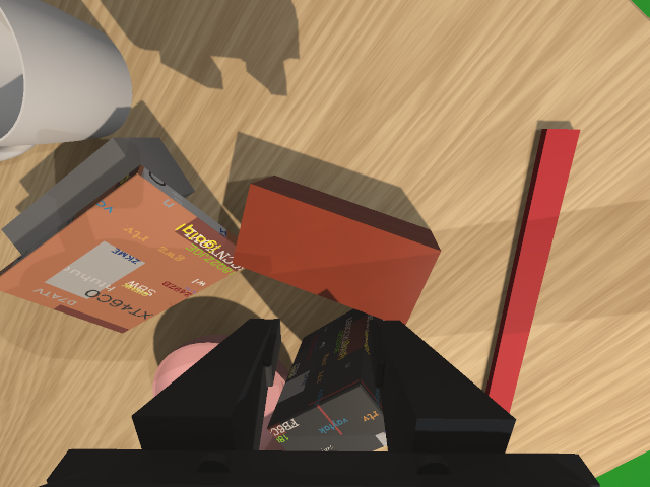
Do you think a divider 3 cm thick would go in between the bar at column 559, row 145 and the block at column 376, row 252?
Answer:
yes
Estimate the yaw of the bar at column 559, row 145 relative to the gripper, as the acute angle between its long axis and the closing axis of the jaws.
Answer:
approximately 89°
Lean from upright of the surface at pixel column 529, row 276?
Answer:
approximately 90°
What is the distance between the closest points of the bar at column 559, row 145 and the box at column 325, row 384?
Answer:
approximately 7 cm
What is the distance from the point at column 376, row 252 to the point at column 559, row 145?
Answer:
approximately 12 cm
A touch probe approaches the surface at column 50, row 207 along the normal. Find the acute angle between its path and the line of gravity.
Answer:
approximately 0°
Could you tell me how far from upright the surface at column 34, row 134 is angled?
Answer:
approximately 1°
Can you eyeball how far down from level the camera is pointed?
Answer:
approximately 70°
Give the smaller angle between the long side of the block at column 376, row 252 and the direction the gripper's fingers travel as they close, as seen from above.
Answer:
approximately 17°
